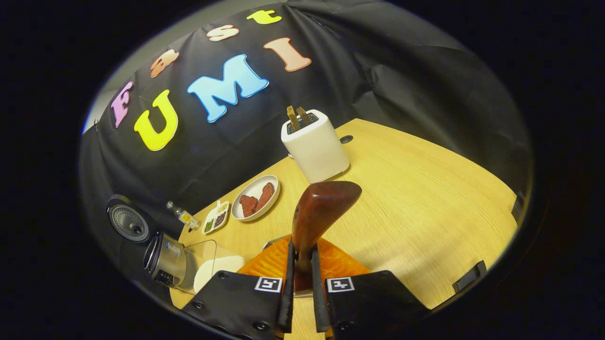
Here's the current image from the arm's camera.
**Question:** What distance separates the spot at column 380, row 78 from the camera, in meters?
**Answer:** About 0.538 m.

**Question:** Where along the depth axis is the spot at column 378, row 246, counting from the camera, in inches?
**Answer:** About 7.2 in.

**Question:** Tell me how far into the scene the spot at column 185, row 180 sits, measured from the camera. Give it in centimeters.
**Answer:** About 67.8 cm.

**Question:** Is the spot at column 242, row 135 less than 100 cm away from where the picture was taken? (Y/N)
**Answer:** Y.

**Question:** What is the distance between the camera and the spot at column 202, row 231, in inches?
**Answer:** About 19.9 in.

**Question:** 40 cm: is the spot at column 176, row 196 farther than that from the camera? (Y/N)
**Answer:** Y.

